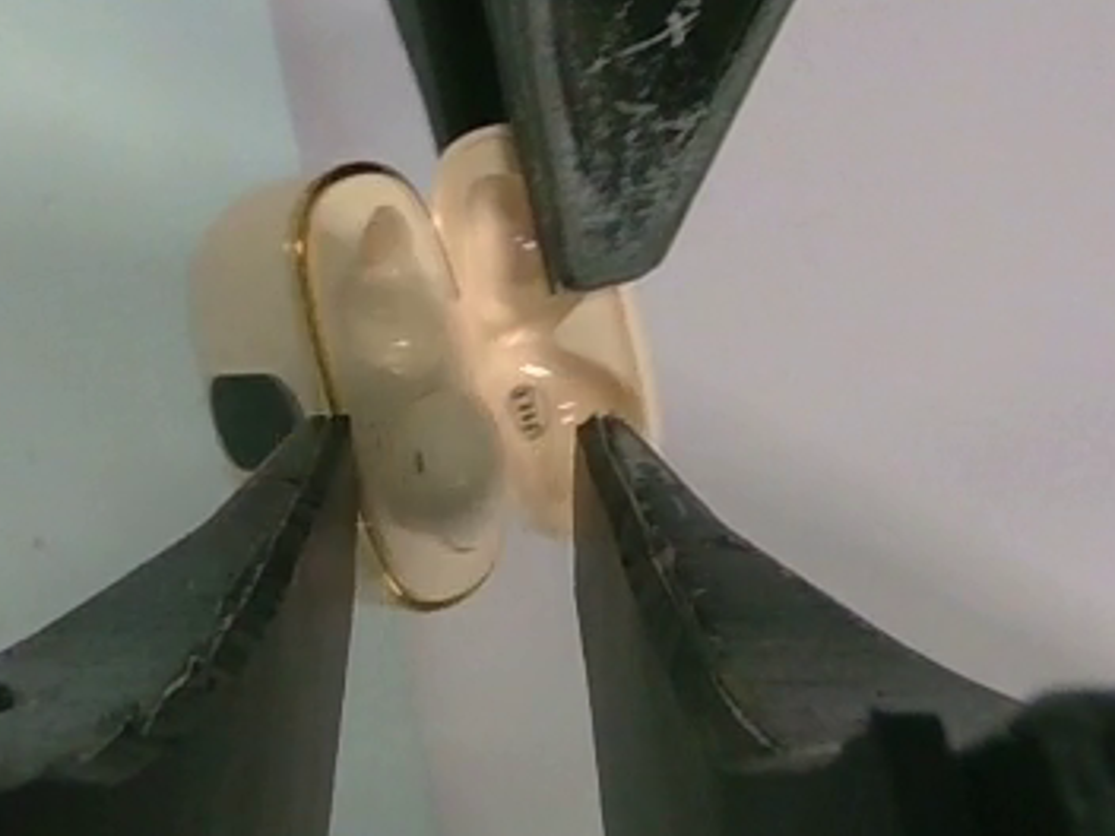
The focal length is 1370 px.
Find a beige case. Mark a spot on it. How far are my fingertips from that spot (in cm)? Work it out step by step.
Where the fingertips would meet: pixel (462, 445), depth ≈ 14.9 cm
Beige case: pixel (384, 315), depth ≈ 15.0 cm
Forward = object depth - fingertip depth = 15.0 - 14.9 = 0.1 cm
Right of the fingertips ≈ -0.9 cm
Down from the fingertips ≈ -1.4 cm
Total distance = √(forward² + right² + down²) = √(0.1² + (-0.9)² + (-1.4)²) = 1.7 cm
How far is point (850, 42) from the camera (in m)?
0.632
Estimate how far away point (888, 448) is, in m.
0.617
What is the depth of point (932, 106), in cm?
61.5
